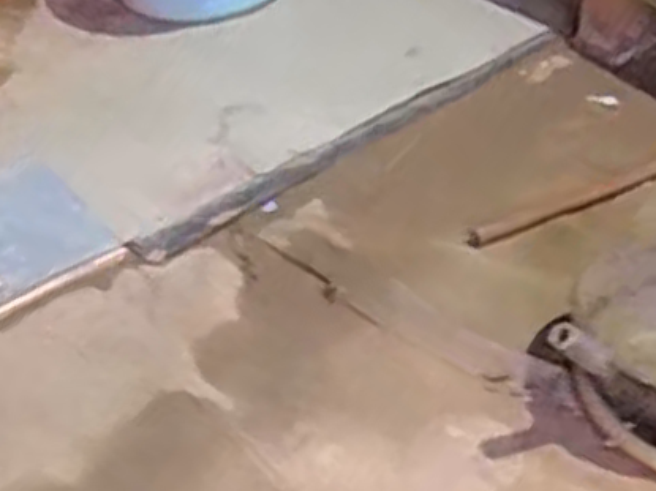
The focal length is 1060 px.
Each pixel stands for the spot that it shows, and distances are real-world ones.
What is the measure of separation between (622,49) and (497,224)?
0.44 meters

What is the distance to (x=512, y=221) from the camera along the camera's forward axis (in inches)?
50.77

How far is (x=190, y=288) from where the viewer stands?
1.22 metres

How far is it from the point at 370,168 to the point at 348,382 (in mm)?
368

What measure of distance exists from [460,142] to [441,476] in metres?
0.55

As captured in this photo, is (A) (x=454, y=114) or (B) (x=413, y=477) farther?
(A) (x=454, y=114)

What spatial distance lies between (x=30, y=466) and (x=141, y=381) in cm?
14.6

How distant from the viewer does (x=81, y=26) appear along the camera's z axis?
5.717 ft

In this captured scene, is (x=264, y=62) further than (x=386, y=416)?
Yes

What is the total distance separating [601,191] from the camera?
133.5 cm

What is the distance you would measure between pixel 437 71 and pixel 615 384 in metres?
0.64

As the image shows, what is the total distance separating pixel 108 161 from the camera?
4.757 ft

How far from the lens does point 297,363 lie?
1167 mm

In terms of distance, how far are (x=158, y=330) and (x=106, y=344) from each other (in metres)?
0.06

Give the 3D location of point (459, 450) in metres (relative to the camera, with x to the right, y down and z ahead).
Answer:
(0.129, 0.203, 1.057)

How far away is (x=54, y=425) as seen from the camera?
1.10 metres

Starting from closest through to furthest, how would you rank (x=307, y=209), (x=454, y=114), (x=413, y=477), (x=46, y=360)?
(x=413, y=477), (x=46, y=360), (x=307, y=209), (x=454, y=114)

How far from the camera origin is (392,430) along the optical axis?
107.9cm

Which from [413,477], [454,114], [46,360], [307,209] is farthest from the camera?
[454,114]

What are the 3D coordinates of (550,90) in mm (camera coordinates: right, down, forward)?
(317, -221, 1524)

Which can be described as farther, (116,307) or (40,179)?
(40,179)

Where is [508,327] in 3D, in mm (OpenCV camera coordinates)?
(194, 89, 1154)

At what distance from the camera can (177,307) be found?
1.20 meters
